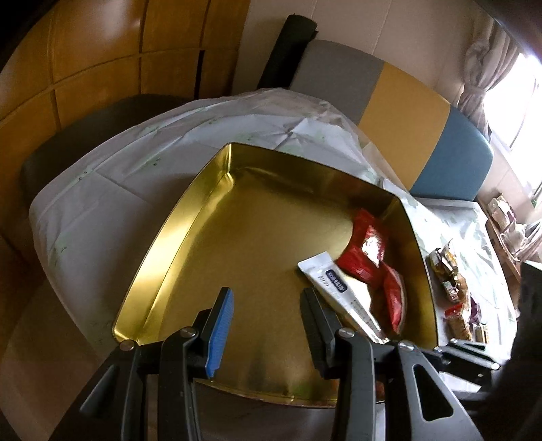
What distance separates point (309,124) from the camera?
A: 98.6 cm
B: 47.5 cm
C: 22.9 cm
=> B
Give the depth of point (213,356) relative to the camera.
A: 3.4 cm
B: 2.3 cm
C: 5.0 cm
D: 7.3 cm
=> D
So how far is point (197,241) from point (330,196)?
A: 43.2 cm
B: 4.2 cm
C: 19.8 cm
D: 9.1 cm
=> C
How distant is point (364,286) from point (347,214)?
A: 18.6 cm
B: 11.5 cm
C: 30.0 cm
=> B
